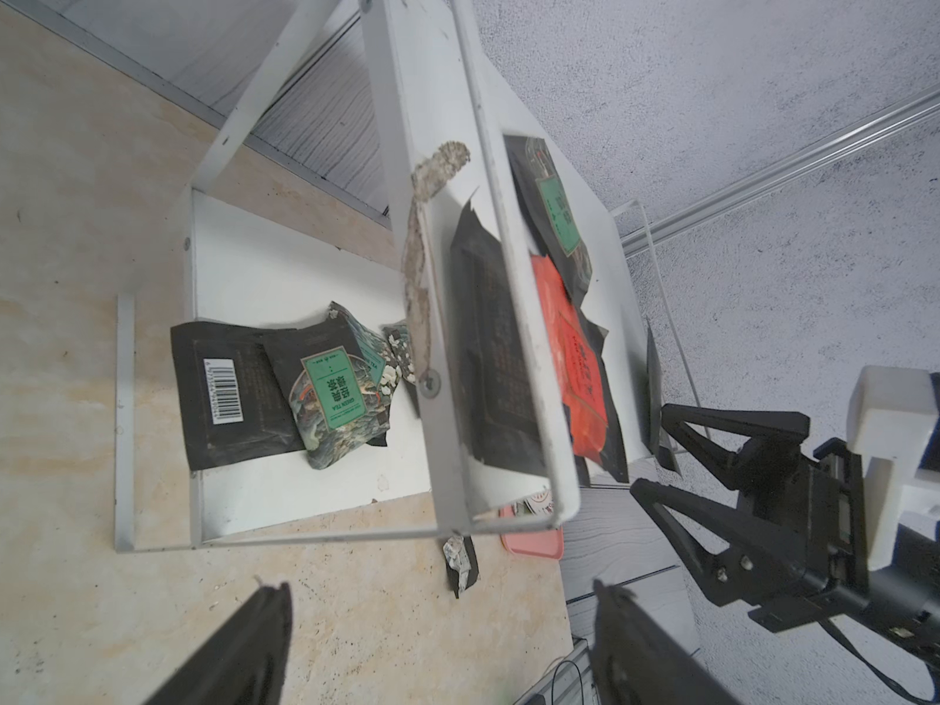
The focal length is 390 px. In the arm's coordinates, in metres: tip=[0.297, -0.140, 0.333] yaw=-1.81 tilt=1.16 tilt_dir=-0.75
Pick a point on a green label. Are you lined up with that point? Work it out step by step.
Green label: at (329, 371)
Spot straight below the gripper: (97, 588)
Gap right in the image ≈ 0.057 m
Gap up in the image ≈ 0.125 m
Image right, in the arm's axes = (cos(yaw), sin(yaw)) = (cos(-1.81), sin(-1.81)) = (-0.237, -0.972)
Image up, in the arm's axes = (-sin(yaw), cos(yaw)) = (0.972, -0.237)
Move = gap right × image right + gap up × image up = 0.057 × (-0.237, -0.972) + 0.125 × (0.972, -0.237) = (0.108, -0.085) m
New position = tip + move = (0.297, -0.140) + (0.108, -0.085) = (0.405, -0.225) m
Length of the move = √(0.108² + (-0.085)²) = 0.137 m
Lined up (within 0.02 m)? 0.137 ≥ 0.02, so no
